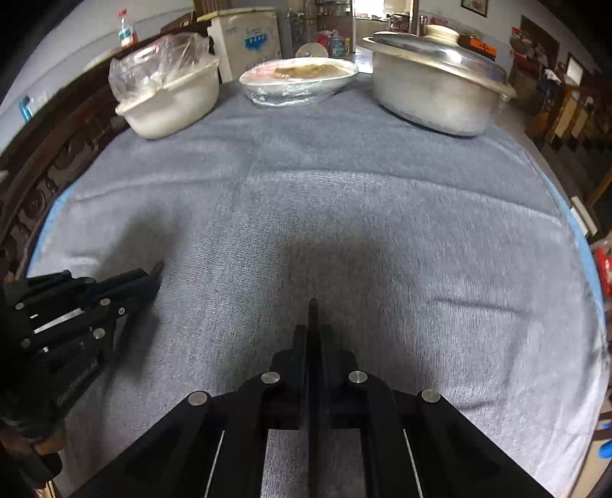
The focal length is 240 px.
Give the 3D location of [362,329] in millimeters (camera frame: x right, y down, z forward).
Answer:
(29, 33, 128)

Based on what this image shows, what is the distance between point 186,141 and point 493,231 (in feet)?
1.169

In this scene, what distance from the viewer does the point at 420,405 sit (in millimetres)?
63

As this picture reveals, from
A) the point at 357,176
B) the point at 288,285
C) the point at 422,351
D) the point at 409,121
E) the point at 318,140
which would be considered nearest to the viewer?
the point at 422,351

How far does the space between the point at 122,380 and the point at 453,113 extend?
15.75 inches

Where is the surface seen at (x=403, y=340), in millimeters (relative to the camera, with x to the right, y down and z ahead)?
(53, 40, 123)

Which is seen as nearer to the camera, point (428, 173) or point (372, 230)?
point (372, 230)

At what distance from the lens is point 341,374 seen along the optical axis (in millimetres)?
84

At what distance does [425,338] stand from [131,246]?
0.241 meters

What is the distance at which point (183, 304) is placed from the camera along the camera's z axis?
5.50 inches

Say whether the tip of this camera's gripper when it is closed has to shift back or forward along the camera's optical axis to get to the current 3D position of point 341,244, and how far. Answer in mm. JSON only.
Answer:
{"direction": "forward", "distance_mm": 25}

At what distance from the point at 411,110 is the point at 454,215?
0.500 feet

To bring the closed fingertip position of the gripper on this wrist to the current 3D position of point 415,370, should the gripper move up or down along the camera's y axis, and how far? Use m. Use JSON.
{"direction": "down", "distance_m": 0.019}

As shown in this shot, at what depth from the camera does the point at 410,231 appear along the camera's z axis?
15.6 cm

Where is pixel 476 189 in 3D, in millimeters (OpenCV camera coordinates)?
(160, -78, 176)

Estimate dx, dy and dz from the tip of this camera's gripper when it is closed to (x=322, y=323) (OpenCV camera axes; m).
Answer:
(0.006, -0.006, 0.001)

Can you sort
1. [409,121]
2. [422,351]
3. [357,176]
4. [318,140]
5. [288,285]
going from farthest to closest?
[409,121], [318,140], [357,176], [288,285], [422,351]

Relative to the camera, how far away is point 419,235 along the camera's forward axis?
0.506ft

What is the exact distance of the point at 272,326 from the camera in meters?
0.131

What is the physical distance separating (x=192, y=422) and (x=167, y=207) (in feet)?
0.630

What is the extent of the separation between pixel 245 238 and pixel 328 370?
110 millimetres

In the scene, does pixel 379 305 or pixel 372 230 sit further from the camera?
pixel 372 230

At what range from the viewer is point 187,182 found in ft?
0.648

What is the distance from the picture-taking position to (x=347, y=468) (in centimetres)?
9.1

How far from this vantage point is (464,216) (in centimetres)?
16.1

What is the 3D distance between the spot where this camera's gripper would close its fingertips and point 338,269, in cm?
4.4

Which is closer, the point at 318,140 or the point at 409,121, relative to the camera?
the point at 318,140
